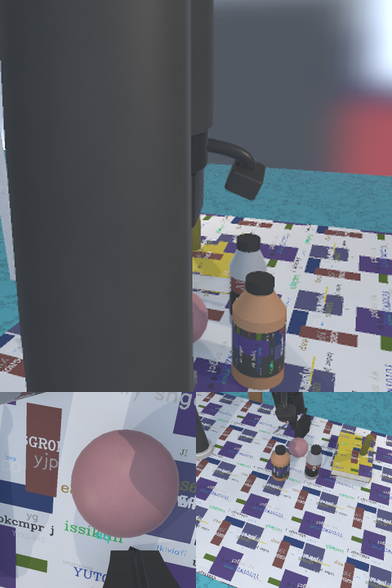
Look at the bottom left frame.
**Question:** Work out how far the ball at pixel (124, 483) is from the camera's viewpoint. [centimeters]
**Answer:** 16.0 centimeters

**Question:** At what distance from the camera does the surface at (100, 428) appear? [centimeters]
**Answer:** 21.7 centimeters

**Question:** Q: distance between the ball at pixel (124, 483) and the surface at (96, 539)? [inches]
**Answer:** 4.2 inches

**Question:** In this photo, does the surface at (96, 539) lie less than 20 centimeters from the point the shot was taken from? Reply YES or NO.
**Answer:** NO

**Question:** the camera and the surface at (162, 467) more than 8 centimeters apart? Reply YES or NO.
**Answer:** YES

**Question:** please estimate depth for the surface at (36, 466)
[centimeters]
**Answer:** 24.2 centimeters

